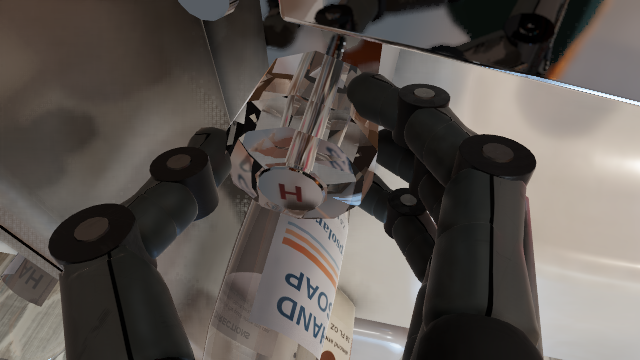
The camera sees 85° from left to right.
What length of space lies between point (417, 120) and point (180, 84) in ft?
0.335

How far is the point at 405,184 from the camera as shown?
213 millimetres

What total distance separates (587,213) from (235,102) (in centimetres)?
26.6

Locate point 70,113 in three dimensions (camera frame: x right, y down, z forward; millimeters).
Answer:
(-67, -18, 95)

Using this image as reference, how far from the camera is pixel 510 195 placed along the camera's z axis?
0.064 metres

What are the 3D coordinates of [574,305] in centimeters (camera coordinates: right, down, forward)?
(20.8, 10.3, 28.7)

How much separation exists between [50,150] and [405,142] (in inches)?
3.66

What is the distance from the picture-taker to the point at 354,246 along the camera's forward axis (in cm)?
28.6

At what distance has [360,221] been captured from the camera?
0.838 ft

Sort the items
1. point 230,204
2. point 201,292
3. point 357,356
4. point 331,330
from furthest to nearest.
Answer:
point 357,356 → point 331,330 → point 230,204 → point 201,292

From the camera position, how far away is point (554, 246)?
25.6cm

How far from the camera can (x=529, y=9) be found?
0.076 meters

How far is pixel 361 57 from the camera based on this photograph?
0.410ft

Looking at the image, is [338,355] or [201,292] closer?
[201,292]

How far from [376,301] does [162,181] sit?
31.7 centimetres

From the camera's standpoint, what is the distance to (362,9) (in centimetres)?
9.4

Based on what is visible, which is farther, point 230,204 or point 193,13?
point 230,204

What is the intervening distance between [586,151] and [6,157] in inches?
13.11

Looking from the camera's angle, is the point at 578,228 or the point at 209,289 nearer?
the point at 209,289

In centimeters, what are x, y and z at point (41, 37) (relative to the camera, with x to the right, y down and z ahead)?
(-6.6, -3.4, 8.3)

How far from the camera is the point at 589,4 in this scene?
0.229 feet

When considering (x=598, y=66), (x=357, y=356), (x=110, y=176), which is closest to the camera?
(x=598, y=66)

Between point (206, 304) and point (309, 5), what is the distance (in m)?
0.173
